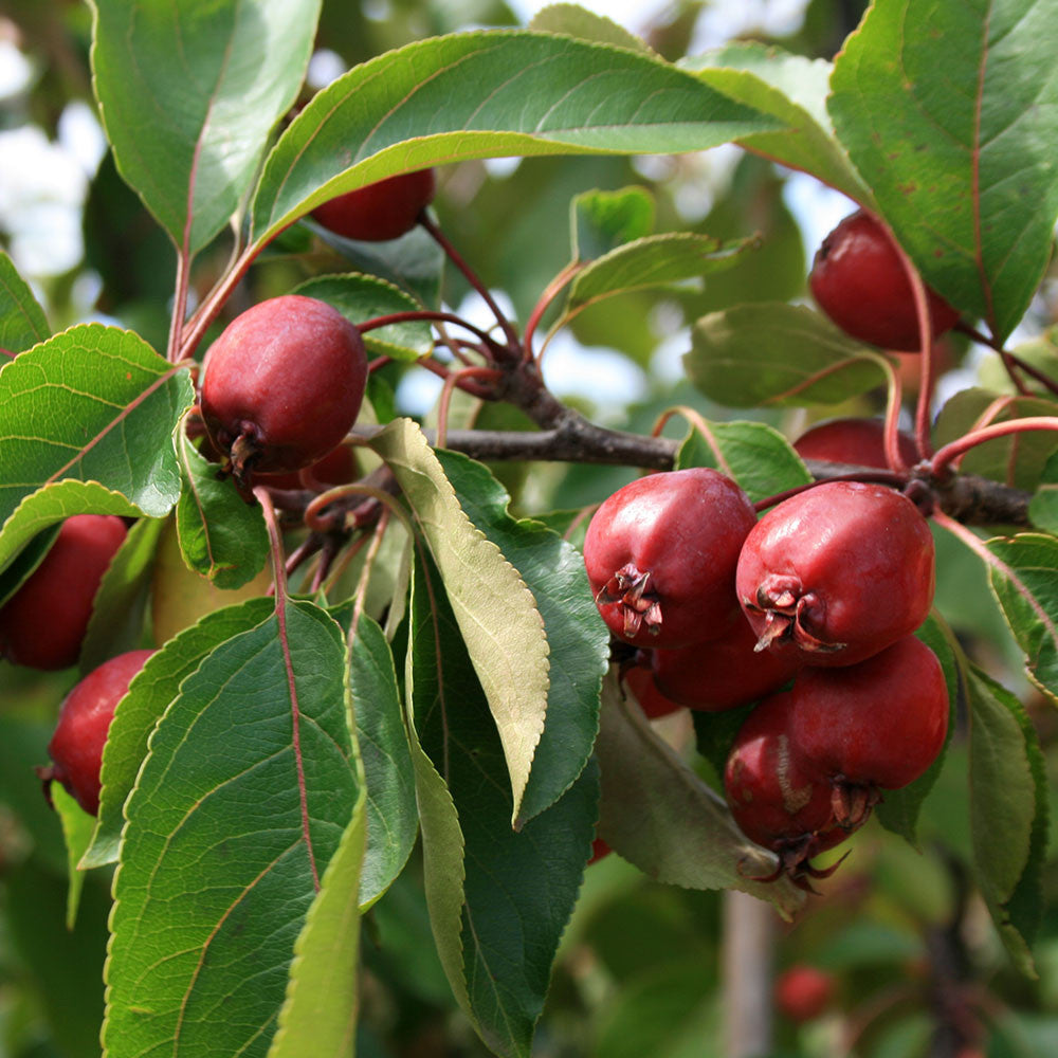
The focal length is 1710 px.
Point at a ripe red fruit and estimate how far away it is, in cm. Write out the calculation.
Pixel: (837, 572)
Opposite edges: (742, 604), (932, 541)
Size in pixels = sqrt((932 - 742)**2 + (604 - 541)**2) = 200 px
Actual size ~ 2.8 cm
Distance = focal length * actual size / size in pixels = 1710 * 2.8 / 200 = 23.9 cm
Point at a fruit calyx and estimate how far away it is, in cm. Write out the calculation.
Pixel: (789, 615)
Opposite edges: (761, 583), (825, 653)
Size in pixels = sqrt((825 - 761)**2 + (653 - 583)**2) = 95 px
Actual size ~ 1.3 cm
Distance = focal length * actual size / size in pixels = 1710 * 1.3 / 95 = 23.4 cm
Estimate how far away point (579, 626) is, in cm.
24.9
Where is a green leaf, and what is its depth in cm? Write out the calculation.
Pixel: (489, 114)
Opposite edges: (277, 144), (772, 119)
Size in pixels = sqrt((772 - 277)**2 + (144 - 119)**2) = 496 px
Actual size ~ 7.7 cm
Distance = focal length * actual size / size in pixels = 1710 * 7.7 / 496 = 26.5 cm
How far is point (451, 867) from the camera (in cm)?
23.7
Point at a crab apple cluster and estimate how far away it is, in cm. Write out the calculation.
Pixel: (781, 640)
Opposite edges: (660, 475), (886, 786)
Size in pixels = sqrt((886 - 660)**2 + (786 - 475)**2) = 384 px
Actual size ~ 5.6 cm
Distance = focal length * actual size / size in pixels = 1710 * 5.6 / 384 = 24.9 cm
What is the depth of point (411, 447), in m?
0.252
